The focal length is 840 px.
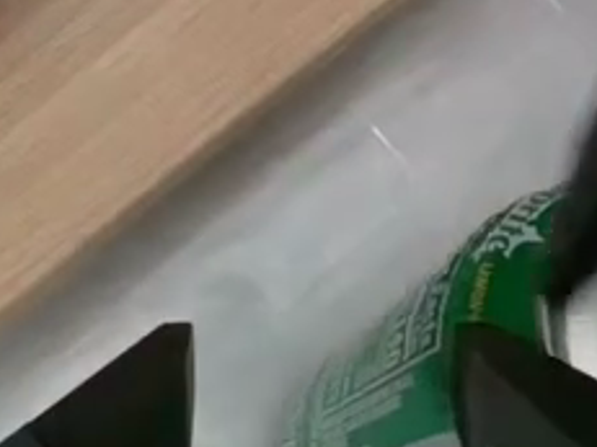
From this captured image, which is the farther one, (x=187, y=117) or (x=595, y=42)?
(x=595, y=42)

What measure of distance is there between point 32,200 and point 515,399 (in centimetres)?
11.3

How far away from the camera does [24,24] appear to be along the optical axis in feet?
0.595

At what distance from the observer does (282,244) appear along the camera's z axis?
0.231 metres

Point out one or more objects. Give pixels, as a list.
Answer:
- green cylindrical metal can (450, 422)

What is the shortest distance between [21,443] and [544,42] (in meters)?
0.254

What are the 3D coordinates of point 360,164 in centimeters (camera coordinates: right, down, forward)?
(1.8, -1.8, 24.8)

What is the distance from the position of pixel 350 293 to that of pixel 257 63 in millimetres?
71

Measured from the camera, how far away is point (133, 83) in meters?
0.184

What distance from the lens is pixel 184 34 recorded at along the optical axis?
0.634ft

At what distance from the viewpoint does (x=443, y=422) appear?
0.121m

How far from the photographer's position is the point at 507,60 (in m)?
0.280

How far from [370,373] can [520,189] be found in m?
0.132

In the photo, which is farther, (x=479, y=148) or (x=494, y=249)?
(x=479, y=148)

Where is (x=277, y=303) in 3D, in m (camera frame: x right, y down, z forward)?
(-0.006, 0.021, 0.225)

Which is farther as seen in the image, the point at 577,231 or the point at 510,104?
the point at 510,104

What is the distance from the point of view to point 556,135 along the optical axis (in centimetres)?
27.4

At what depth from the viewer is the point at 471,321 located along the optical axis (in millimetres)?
110
